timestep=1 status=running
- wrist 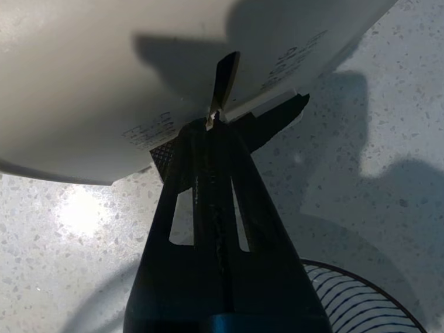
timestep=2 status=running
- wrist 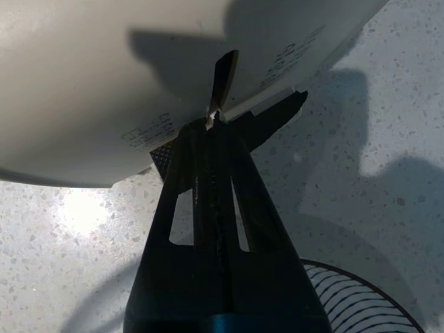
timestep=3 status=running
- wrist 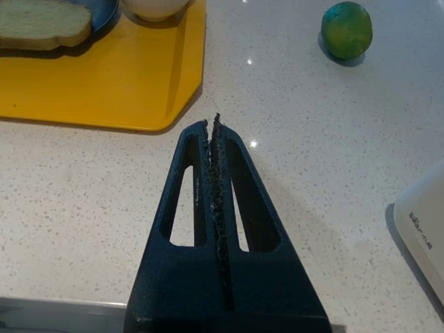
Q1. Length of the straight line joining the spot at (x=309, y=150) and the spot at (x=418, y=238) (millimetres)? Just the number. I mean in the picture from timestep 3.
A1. 143

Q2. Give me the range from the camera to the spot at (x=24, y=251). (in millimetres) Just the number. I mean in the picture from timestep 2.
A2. 210

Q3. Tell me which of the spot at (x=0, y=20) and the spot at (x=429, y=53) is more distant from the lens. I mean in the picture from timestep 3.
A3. spot at (x=429, y=53)

